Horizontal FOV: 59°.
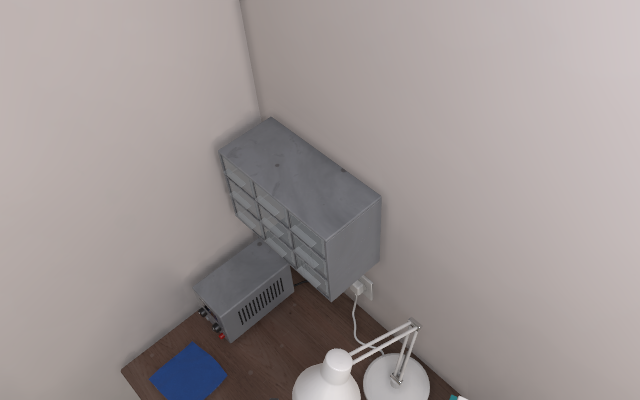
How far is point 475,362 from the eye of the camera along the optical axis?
1.290 metres

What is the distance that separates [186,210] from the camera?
1410 millimetres

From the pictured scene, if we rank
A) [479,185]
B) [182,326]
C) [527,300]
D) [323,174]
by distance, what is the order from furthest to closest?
[182,326] → [323,174] → [527,300] → [479,185]

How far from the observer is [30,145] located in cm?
102.3

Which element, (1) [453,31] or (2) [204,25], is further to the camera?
(2) [204,25]

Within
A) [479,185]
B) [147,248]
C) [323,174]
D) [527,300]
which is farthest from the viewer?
[147,248]

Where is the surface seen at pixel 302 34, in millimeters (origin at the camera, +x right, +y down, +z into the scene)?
(-33, -309, 1066)

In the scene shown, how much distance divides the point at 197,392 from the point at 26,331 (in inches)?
17.77

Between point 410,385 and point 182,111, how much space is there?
872 millimetres

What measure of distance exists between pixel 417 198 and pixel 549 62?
0.435 m

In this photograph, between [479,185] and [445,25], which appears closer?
[445,25]

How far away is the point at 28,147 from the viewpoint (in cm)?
102.2

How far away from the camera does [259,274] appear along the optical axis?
1.523 m

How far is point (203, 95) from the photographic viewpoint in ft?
4.080

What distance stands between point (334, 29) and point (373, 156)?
0.262 meters

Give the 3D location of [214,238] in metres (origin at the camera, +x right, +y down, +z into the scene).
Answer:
(-0.287, 0.105, 1.552)

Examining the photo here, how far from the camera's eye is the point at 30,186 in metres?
1.068

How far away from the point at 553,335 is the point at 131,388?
1.210 meters

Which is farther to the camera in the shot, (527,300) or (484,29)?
(527,300)

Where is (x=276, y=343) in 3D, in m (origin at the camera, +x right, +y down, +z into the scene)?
(-0.119, 0.394, 1.566)

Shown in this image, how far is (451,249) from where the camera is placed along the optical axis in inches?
43.25

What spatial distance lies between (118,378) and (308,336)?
54.7cm

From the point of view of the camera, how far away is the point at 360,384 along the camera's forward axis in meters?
1.478
